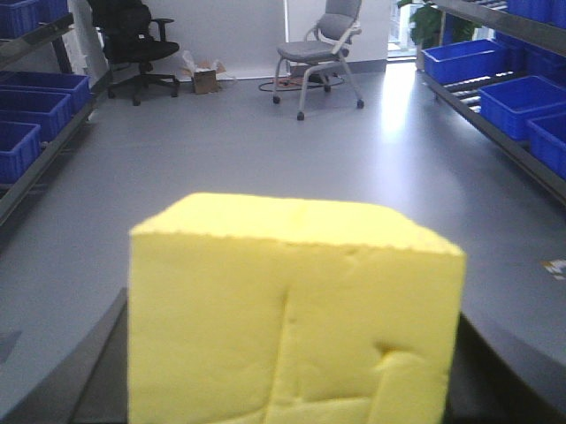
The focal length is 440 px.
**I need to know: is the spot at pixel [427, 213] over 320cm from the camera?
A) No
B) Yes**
A

